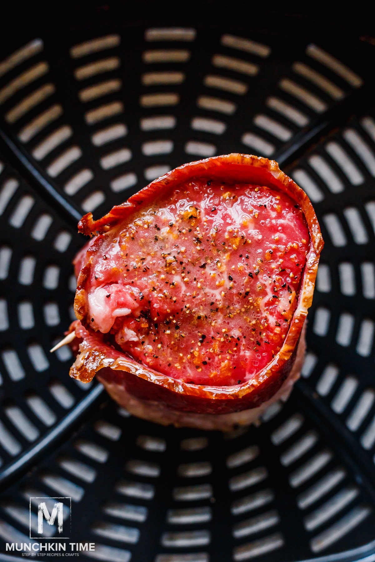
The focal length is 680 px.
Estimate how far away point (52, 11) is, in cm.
22.3
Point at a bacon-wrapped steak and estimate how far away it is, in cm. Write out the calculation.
Pixel: (198, 293)
Opposite edges: (137, 415), (266, 160)
Size in pixels = sqrt((266 - 137)**2 + (415 - 160)**2) = 286 px
True size ~ 7.9 cm
Distance from the camera = focal length * true size / size in pixels = 680 * 7.9 / 286 = 18.8 cm
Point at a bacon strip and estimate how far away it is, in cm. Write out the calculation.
Pixel: (165, 383)
Opposite edges: (147, 399), (263, 158)
Size in pixels = sqrt((263 - 147)**2 + (399 - 158)**2) = 267 px
True size ~ 7.4 cm
Distance from the camera = focal length * true size / size in pixels = 680 * 7.4 / 267 = 18.8 cm
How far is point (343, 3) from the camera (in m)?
0.220
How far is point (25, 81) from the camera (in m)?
0.229
